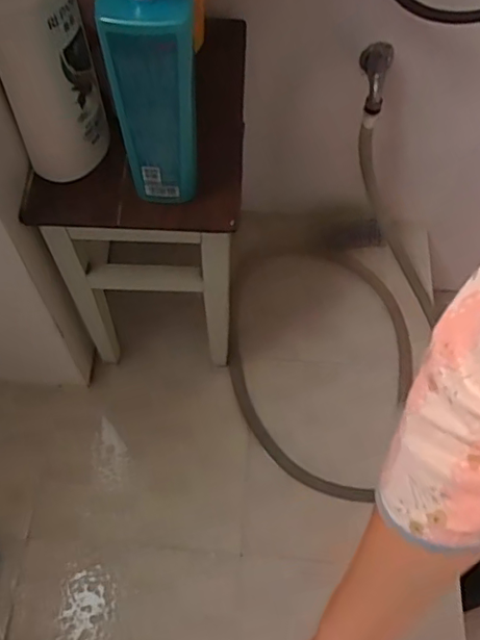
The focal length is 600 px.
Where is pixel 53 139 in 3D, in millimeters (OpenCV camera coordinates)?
(-182, -176, 577)

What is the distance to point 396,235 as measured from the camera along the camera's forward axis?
3.223 feet

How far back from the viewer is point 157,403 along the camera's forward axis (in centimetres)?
94.2

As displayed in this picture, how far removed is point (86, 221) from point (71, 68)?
0.150 metres

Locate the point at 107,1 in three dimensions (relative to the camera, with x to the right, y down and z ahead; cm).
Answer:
(-9.6, -23.1, 42.6)

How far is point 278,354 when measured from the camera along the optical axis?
98.2cm

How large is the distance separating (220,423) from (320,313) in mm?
247

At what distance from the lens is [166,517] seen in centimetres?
87.6

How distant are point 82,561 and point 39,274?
15.85 inches

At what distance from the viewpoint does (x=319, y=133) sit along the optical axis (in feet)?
2.973

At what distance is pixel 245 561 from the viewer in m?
0.848

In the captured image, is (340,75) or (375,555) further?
(340,75)

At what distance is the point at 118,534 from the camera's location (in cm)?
85.8

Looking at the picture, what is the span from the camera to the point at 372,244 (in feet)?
3.524

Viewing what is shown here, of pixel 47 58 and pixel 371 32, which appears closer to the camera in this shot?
pixel 47 58

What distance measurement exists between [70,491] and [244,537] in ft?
0.853

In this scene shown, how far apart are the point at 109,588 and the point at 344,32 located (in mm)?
796

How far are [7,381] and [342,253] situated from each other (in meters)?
0.593

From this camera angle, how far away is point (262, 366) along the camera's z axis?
0.974m

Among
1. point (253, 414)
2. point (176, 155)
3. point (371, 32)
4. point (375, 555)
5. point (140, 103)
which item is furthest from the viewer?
point (253, 414)

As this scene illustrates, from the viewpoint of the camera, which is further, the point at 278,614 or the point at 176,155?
the point at 278,614

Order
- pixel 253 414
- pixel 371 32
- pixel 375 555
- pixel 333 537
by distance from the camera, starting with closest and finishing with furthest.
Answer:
pixel 375 555
pixel 371 32
pixel 333 537
pixel 253 414

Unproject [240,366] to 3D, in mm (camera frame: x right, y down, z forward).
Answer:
(0, 75, 971)
